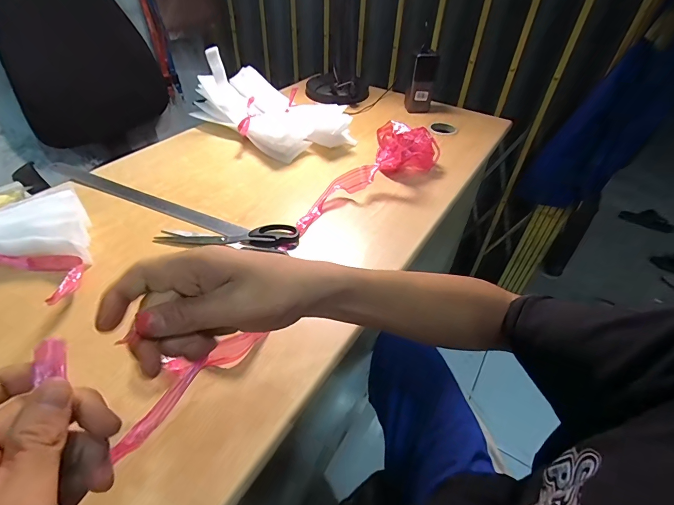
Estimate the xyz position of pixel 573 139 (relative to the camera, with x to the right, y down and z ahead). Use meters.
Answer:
(0.588, -0.281, 0.882)

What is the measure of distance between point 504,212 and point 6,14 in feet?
5.22

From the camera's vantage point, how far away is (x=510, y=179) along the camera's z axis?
1.17 metres

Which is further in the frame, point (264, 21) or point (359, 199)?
point (264, 21)

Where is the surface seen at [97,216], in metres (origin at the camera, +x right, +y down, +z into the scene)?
(-0.374, -0.057, 0.555)

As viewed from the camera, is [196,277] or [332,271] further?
[332,271]

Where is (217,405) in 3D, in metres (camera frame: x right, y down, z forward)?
(-0.113, 0.145, 0.336)

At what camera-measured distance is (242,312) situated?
8.53 inches

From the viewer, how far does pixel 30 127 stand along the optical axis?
1.11 metres

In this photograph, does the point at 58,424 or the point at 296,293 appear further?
the point at 296,293

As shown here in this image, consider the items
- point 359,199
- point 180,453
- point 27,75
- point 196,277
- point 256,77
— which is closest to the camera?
point 196,277

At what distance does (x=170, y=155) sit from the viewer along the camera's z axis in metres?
0.72

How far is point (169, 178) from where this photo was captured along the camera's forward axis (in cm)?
64.8

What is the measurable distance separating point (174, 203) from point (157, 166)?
151mm

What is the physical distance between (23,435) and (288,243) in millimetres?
372

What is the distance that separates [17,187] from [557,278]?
1.89 m

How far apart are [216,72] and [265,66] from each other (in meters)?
0.74

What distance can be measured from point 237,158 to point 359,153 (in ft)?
0.81

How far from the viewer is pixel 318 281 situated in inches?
9.78

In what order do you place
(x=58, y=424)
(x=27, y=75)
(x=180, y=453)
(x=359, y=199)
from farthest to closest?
1. (x=27, y=75)
2. (x=359, y=199)
3. (x=180, y=453)
4. (x=58, y=424)

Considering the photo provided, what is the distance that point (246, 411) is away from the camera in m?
0.33

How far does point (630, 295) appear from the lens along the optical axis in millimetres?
1619

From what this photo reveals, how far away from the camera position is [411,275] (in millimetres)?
323
